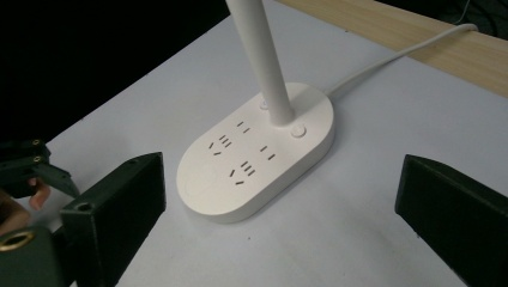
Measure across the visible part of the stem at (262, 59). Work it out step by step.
Real span ≈ 2.0 cm
Opposite edges: (251, 64), (276, 54)
Span in pixels = sqrt((276 - 251)^2 + (64 - 54)^2) = 27 px
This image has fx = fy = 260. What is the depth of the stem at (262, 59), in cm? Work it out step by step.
Depth = focal length * real span / span in pixels = 260 * 2.0 / 27 = 19.3 cm
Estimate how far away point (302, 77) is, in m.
0.335
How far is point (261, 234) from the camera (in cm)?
24.1
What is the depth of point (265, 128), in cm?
26.8
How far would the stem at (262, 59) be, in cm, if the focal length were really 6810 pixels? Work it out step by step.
Depth = focal length * real span / span in pixels = 6810 * 2.0 / 27 = 504.4 cm
